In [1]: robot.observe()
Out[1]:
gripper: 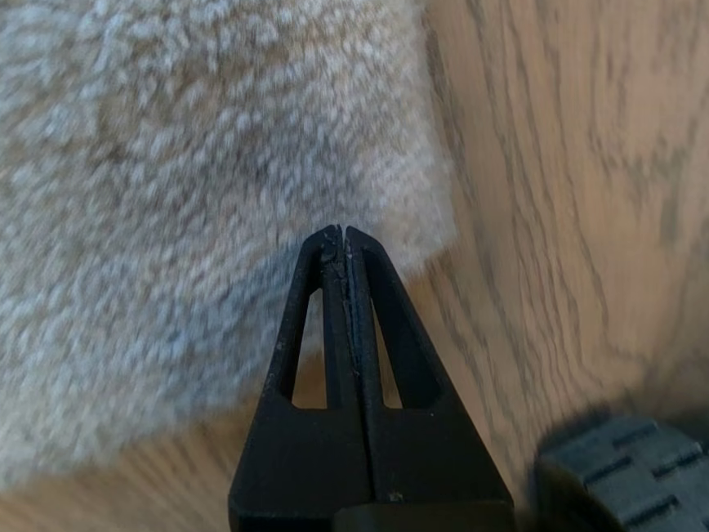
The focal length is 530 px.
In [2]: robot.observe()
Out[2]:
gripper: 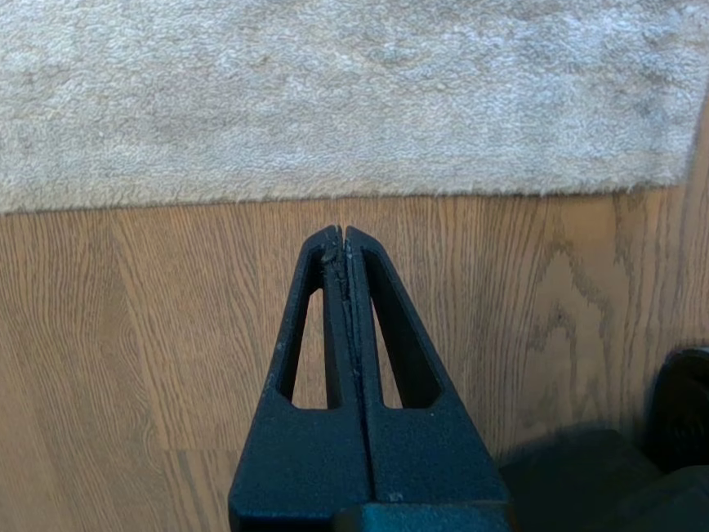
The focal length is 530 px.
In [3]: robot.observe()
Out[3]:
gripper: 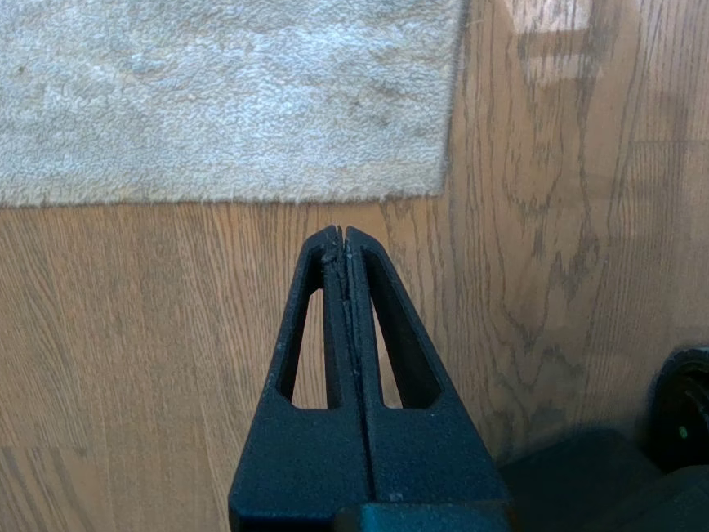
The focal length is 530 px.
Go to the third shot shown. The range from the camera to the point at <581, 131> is 45cm.
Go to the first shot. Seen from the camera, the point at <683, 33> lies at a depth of 19cm.
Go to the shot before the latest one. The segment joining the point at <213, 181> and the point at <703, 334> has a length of 48cm.
